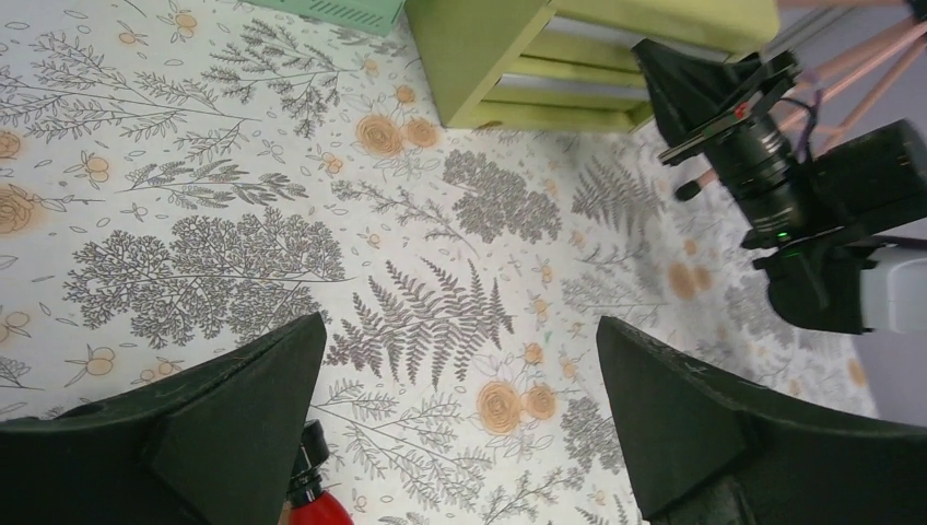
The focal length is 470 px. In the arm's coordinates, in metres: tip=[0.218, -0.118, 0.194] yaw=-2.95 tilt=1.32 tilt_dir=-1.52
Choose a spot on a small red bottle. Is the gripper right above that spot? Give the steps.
Small red bottle: pixel (314, 500)
Spot straight below the gripper: (315, 397)
Offset right in the picture ≈ 0.000 m
Offset up in the picture ≈ -0.058 m
Picture right, in the arm's axes = (cos(yaw), sin(yaw)) = (cos(-2.95), sin(-2.95)) = (-0.982, -0.190)
Picture up, in the arm's axes = (-sin(yaw), cos(yaw)) = (0.190, -0.982)
Move = offset right × picture right + offset up × picture up = 0.000 × (-0.982, -0.190) + (-0.058) × (0.190, -0.982) = (-0.011, 0.057) m
Goal = tip + move = (0.218, -0.118) + (-0.011, 0.057) = (0.207, -0.061) m
Distance to move = √((-0.011)² + 0.057²) = 0.058 m
Lined up (within 0.02 m)? 0.058 ≥ 0.02, so no
